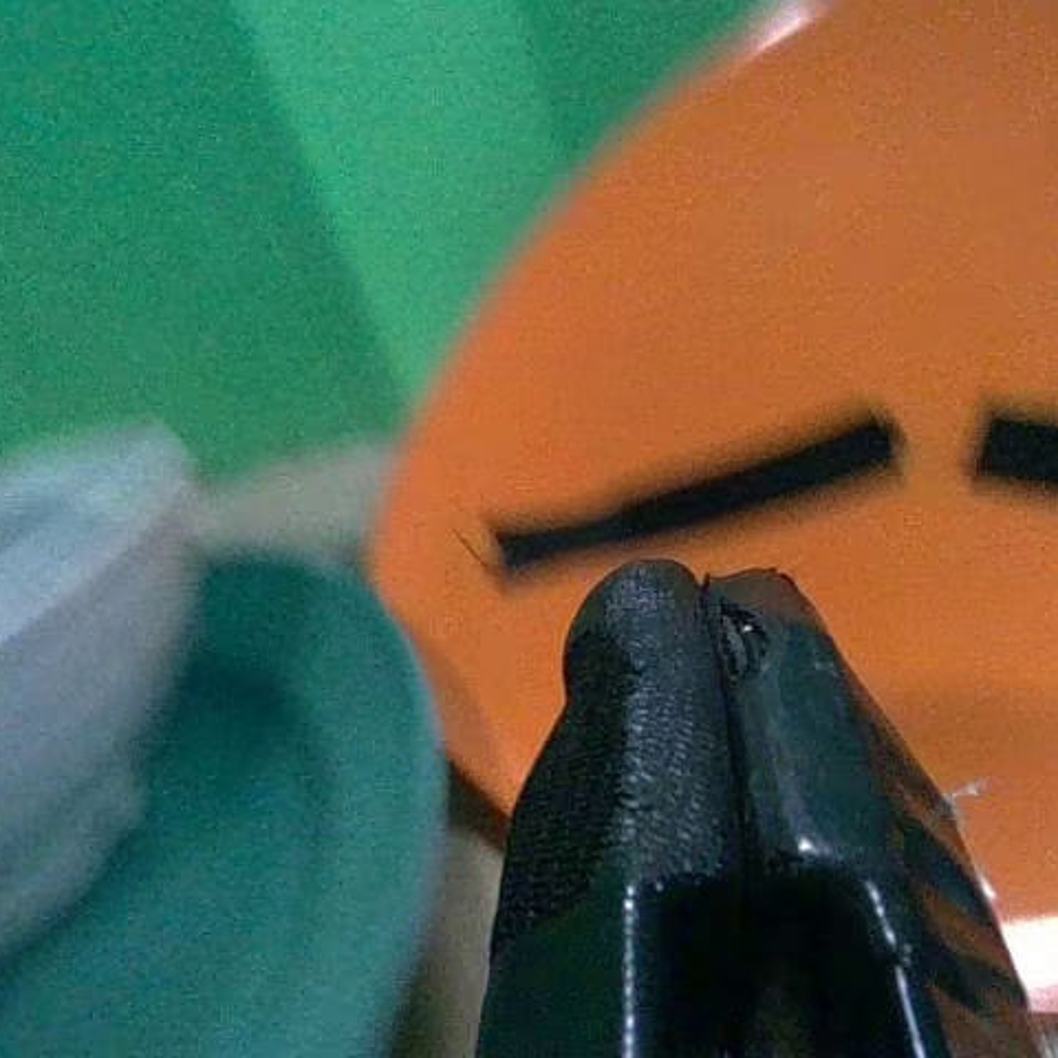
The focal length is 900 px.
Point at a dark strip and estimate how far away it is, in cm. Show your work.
Pixel: (849, 452)
Opposite edges: (502, 556), (895, 439)
Apparent size = sqrt((895 - 502)**2 + (556 - 439)**2) = 410 px
True size ~ 8.6 cm
Depth = focal length * true size / apparent size = 900 * 8.6 / 410 = 18.9 cm
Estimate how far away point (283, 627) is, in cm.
20.0
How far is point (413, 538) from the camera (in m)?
0.201
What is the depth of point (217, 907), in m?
0.163
